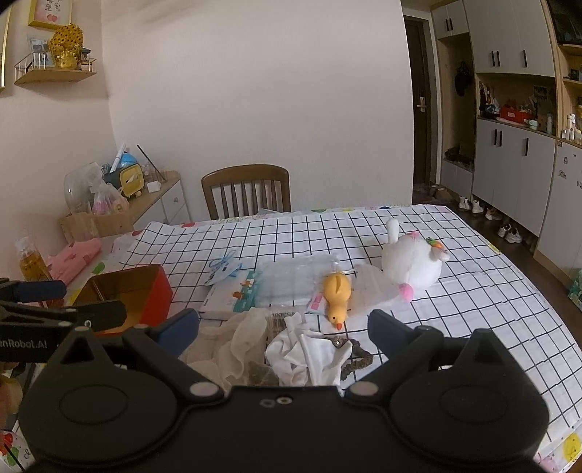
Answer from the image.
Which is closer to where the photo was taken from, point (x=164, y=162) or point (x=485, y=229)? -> point (x=164, y=162)
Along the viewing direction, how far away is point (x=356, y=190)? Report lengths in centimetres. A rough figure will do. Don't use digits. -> one hundred forty-one centimetres
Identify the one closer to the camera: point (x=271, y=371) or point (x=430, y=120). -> point (x=271, y=371)
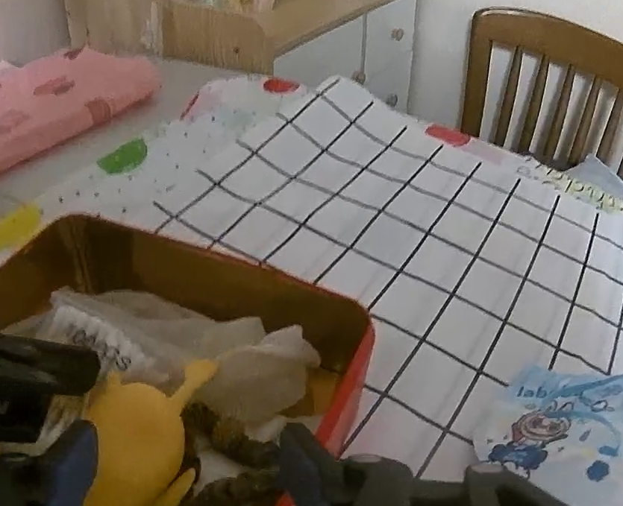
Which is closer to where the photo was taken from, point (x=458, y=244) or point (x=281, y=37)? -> point (x=458, y=244)
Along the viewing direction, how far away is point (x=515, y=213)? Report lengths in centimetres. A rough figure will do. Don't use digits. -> forty-two centimetres
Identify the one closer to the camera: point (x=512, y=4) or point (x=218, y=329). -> point (x=218, y=329)
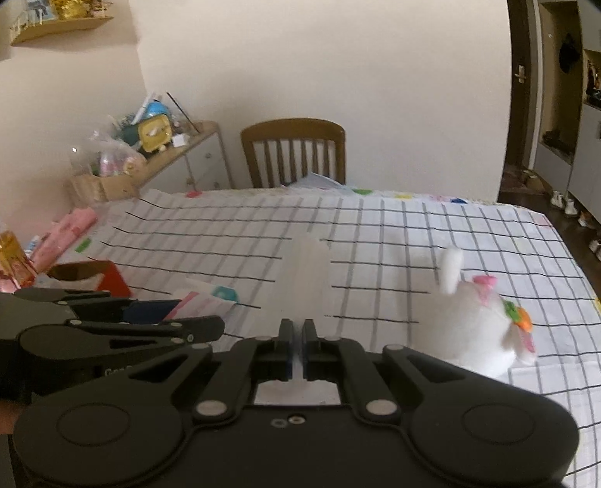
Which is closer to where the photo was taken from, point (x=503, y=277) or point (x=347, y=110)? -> point (x=503, y=277)
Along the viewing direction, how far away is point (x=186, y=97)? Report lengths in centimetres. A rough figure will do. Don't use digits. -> one hundred eleven centimetres
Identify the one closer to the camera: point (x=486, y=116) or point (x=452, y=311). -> point (x=452, y=311)
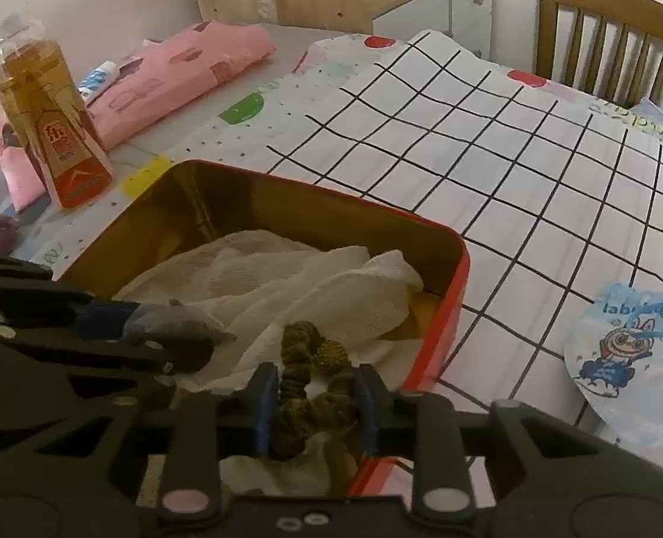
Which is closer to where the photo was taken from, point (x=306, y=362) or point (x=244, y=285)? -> point (x=306, y=362)
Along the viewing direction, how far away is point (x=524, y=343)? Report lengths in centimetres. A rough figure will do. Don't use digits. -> twenty-two centimetres
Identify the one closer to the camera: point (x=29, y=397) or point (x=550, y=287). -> point (x=29, y=397)
